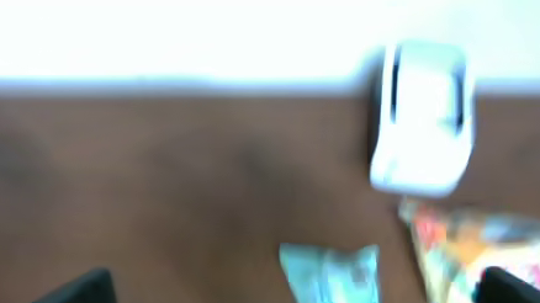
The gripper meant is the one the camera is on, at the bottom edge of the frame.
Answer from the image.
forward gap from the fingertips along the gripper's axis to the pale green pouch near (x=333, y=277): 16.8 cm.
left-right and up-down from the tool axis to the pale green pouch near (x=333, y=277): Right by 3.4 cm; down by 15.6 cm.
